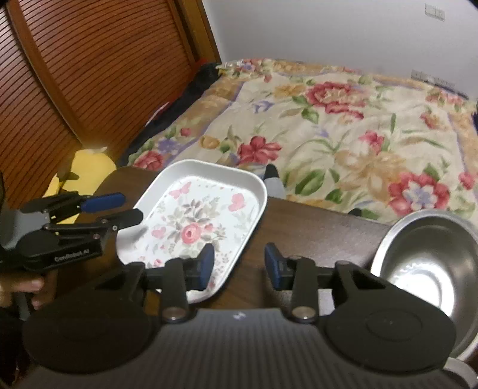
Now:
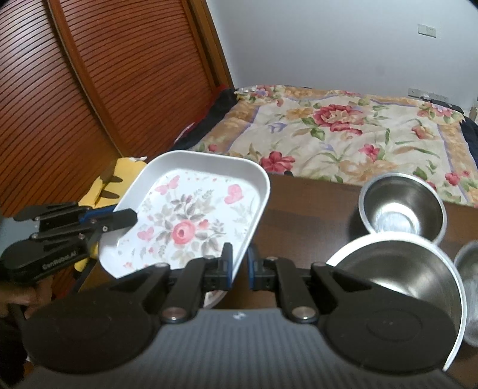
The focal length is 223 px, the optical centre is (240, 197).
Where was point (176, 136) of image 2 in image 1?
[147, 119]
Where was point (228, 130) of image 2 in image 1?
[206, 110]
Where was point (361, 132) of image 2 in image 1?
[362, 116]
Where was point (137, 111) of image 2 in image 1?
[100, 93]
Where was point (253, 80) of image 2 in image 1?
[242, 53]
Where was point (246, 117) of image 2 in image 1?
[227, 95]
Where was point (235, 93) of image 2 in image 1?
[217, 68]
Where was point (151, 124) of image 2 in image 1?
[117, 107]
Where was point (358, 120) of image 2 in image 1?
[359, 101]
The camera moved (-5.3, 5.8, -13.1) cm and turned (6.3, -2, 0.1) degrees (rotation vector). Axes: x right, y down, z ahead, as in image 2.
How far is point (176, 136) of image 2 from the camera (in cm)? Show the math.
Match in image 1: (147, 119)
Lens distortion: too large to triangulate
Depth by eye ≈ 101.9 cm
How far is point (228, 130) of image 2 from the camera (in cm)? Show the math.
Match in image 1: (206, 110)
Lens distortion: too large to triangulate
Depth by eye ≈ 98.5 cm
